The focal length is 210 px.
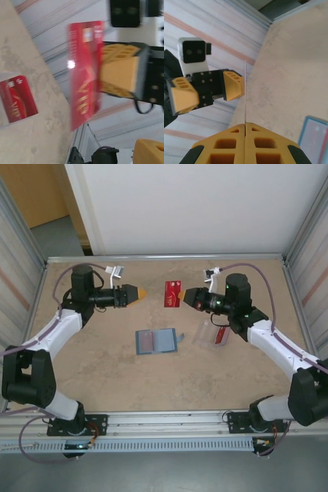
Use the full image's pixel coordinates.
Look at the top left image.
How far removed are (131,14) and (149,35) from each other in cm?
3.5

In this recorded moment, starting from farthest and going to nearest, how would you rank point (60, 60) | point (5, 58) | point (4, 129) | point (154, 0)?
point (60, 60)
point (5, 58)
point (4, 129)
point (154, 0)

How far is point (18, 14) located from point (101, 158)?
570 mm

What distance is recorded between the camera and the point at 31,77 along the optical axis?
0.61 metres

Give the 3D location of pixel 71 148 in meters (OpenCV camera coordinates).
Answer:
(-0.035, 0.216, 0.671)

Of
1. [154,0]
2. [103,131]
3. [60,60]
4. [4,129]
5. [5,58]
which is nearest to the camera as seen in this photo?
[154,0]

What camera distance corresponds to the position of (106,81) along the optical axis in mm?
195

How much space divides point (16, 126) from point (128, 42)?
1.093 ft

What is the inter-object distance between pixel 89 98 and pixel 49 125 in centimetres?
45.4

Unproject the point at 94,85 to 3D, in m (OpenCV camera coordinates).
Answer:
(0.011, 0.003, 0.184)

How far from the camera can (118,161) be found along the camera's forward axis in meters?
0.55

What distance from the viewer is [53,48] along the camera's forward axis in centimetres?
78.1

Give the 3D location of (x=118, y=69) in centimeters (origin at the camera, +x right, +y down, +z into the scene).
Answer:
(3.4, -1.1, 19.6)

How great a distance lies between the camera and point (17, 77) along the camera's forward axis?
0.42m

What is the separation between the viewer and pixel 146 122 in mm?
855

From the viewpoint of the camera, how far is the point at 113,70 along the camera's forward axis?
195 millimetres

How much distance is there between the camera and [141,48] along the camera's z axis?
0.734 ft

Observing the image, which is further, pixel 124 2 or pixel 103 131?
pixel 103 131

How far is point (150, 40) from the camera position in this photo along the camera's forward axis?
265mm

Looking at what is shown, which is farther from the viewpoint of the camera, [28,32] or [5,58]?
[28,32]

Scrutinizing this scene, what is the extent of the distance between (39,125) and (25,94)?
0.17 m

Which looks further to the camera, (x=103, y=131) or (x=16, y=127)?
(x=103, y=131)

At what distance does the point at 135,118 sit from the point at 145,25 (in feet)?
2.13
